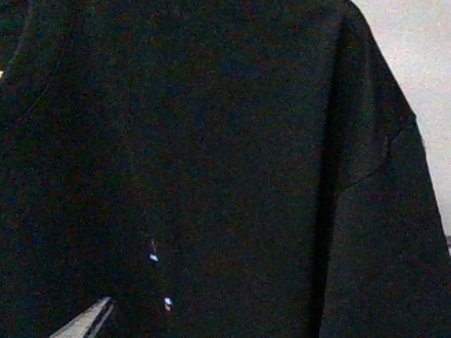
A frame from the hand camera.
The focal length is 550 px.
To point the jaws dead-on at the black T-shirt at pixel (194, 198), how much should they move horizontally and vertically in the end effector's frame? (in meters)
Left: 0.061 m, then down: 0.073 m
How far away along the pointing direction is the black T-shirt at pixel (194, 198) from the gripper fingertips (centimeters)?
Around 18.7 cm
